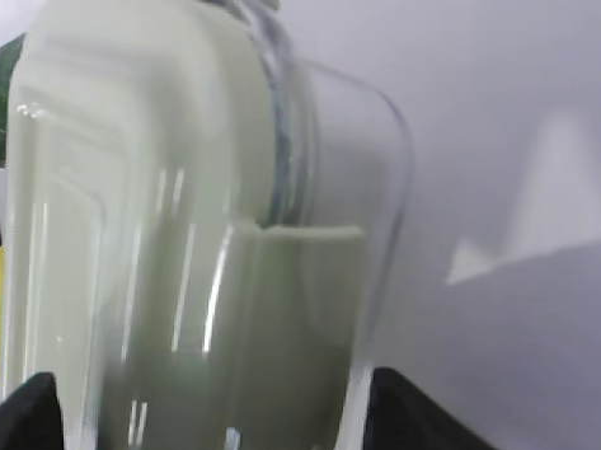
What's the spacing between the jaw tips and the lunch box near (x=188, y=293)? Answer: I'd put it at 3.6 cm.
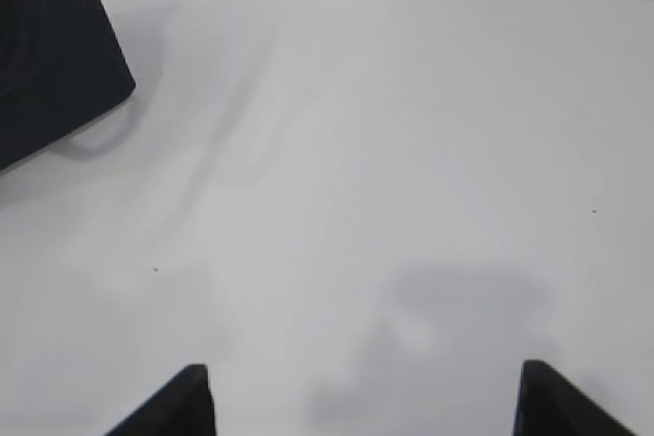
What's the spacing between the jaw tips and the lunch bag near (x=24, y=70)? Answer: I'd put it at 36.1 cm.
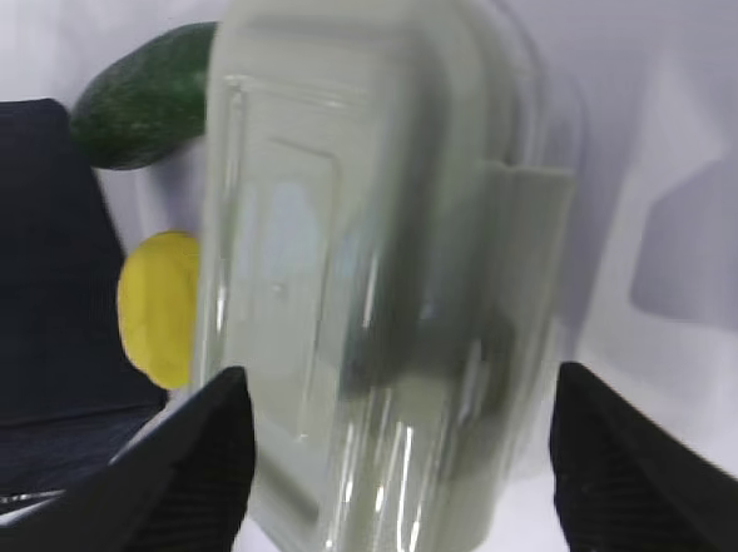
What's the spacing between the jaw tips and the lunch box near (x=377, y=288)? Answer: I'd put it at 2.4 cm.
